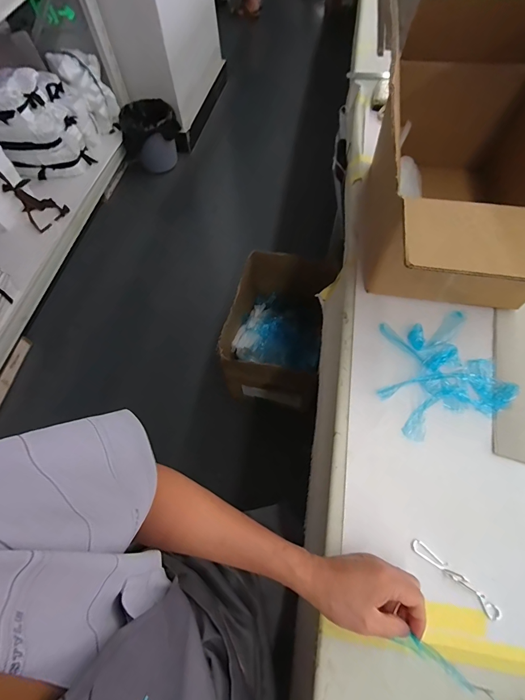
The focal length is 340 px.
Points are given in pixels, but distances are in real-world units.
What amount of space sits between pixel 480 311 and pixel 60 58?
204.4 cm

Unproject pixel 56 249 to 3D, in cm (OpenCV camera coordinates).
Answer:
(-85.7, -41.9, 143.4)

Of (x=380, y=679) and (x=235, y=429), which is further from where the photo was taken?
(x=235, y=429)

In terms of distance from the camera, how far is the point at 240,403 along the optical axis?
4.105 ft

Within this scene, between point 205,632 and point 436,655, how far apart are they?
245 millimetres

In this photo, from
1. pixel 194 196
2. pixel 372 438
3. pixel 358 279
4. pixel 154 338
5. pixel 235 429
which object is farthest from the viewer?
pixel 194 196

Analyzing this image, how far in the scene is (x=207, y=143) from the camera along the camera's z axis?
204.5cm

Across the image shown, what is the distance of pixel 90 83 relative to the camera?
159.2 centimetres

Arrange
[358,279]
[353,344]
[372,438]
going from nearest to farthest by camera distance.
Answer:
[372,438], [353,344], [358,279]

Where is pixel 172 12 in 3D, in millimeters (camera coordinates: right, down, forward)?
(-433, -1615, 1649)

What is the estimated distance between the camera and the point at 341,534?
42.3cm

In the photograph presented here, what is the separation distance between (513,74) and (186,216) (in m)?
1.817

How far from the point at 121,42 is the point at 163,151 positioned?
0.478 m

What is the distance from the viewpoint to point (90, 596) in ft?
0.670

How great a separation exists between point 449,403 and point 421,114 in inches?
21.80

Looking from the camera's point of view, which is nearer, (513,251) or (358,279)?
(513,251)

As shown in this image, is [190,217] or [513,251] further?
[190,217]

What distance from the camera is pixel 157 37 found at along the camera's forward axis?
5.319 feet

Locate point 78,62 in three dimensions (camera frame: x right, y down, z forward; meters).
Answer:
(-0.832, -1.302, 1.559)

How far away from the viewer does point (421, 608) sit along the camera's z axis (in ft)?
1.138

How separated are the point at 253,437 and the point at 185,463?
27.1 cm

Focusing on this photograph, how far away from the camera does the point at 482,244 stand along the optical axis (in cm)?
38.3

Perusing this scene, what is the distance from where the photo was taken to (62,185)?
1.635m
